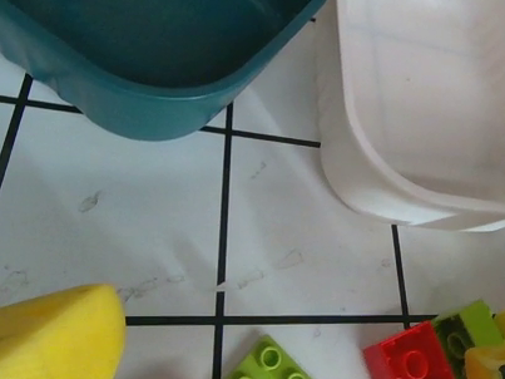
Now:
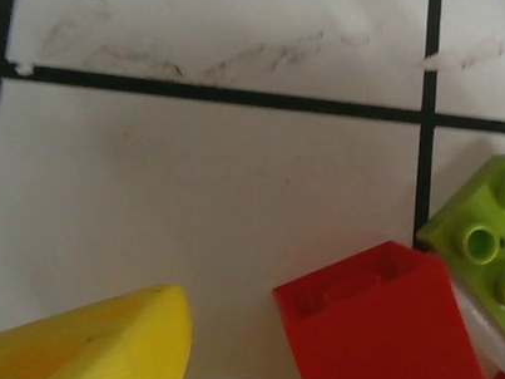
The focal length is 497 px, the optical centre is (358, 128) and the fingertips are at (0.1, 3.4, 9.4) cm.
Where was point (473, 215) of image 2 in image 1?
[242, 372]
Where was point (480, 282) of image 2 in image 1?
out of view
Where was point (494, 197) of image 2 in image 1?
[255, 360]
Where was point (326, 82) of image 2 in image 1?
[157, 305]
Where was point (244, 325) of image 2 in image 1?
out of view
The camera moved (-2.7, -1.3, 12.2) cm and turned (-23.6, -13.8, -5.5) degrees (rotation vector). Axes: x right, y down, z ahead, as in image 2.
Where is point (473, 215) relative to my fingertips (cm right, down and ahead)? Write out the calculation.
In image 1: (242, 372)
Lens distortion: small
Without the rotation = (242, 372) rotated by (23.6, 13.8, 5.5) degrees = (360, 141)
Parallax in x = 360 - 473 = -113 px
Pixels from centre = 360 - 358 = 2 px
Depth = (focal length * move right - pixels from centre * move ahead) / parallax = (497 * (-2.7) - 2 * 12.2) / (-113) = (-1341.9 - 24.4) / (-113) = -1366.3 / (-113) = 12.1 cm
Right of the camera = (x - centre x) * depth / focal length = (473 - 358) * 12.1 / 497 = 2.8 cm
Down from the camera = (y - centre y) * depth / focal length = (215 - 128) * 12.1 / 497 = 2.1 cm
Offset = (right, down, depth) - fingertips = (2.8, 2.1, 12.1) - (0.1, 3.4, 9.4) = (2.7, -1.3, 2.7) cm
Between the fingers? no
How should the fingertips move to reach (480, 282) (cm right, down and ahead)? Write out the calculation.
In image 1: out of view, so can't triangulate
Depth by eye ~ 11.8 cm
Right of the camera = (x - centre x) * depth / focal length = (480 - 358) * 11.8 / 497 = 2.9 cm
Down from the camera = (y - centre y) * depth / focal length = (282 - 128) * 11.8 / 497 = 3.7 cm
Offset = (right, down, depth) - fingertips = (2.9, 3.7, 11.8) - (0.1, 3.4, 9.4) = (2.8, 0.3, 2.4) cm
Between the fingers? no
